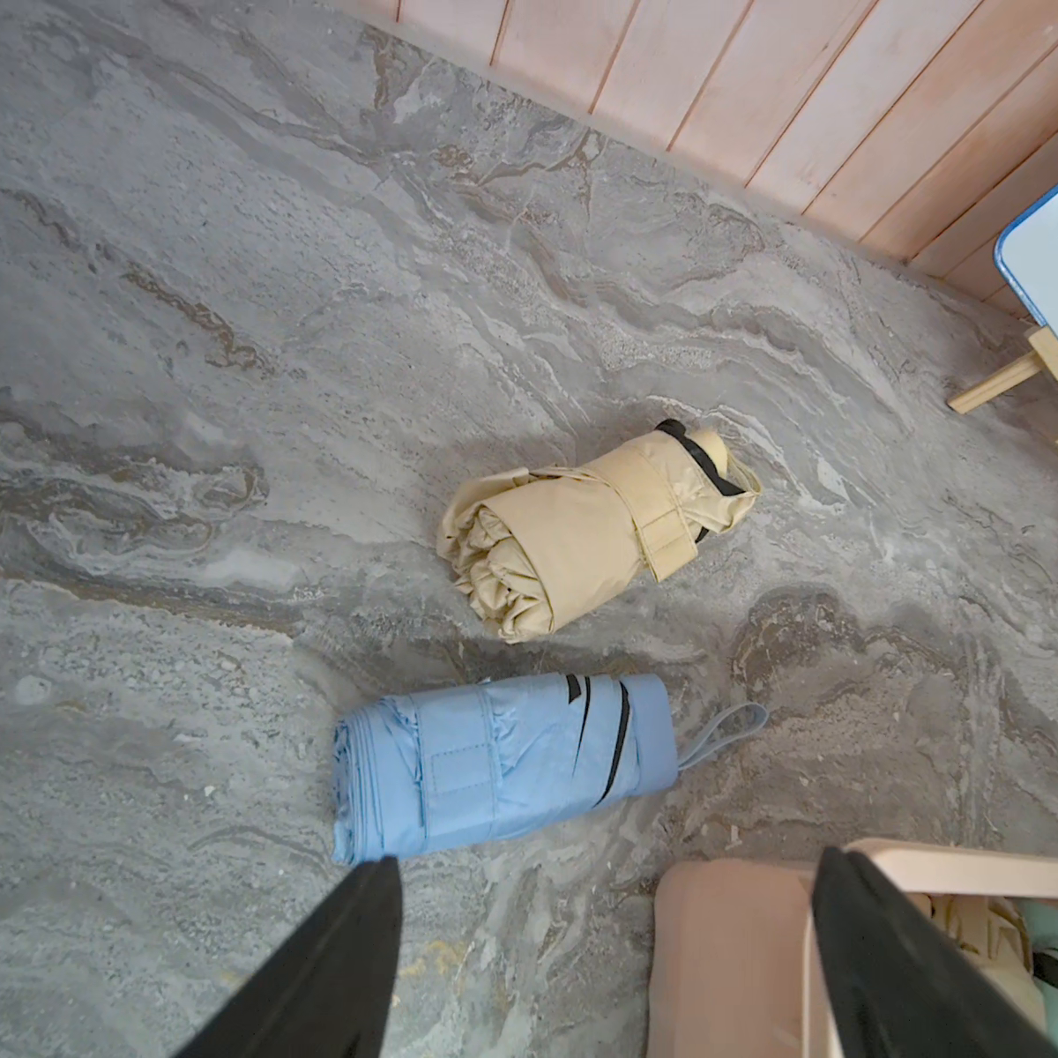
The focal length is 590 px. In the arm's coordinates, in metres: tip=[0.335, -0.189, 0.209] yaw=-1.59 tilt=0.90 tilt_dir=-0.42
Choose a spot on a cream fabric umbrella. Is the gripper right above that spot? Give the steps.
Cream fabric umbrella: pixel (546, 538)
Going straight down, the gripper lands at: (437, 812)
Error right in the image ≈ 0.034 m
Error up in the image ≈ 0.101 m
Image right, in the arm's axes = (cos(yaw), sin(yaw)) = (cos(-1.59), sin(-1.59)) = (-0.019, -1.000)
Image up, in the arm's axes = (-sin(yaw), cos(yaw)) = (1.000, -0.019)
Move = error right · image right + error up · image up = 0.034 · (-0.019, -1.000) + 0.101 · (1.000, -0.019) = (0.100, -0.036) m
Goal = tip + move = (0.335, -0.189) + (0.100, -0.036) = (0.435, -0.225) m
Distance to move = √(0.100² + (-0.036)²) = 0.106 m
Lined up (within 0.02 m)? 0.106 ≥ 0.02, so no
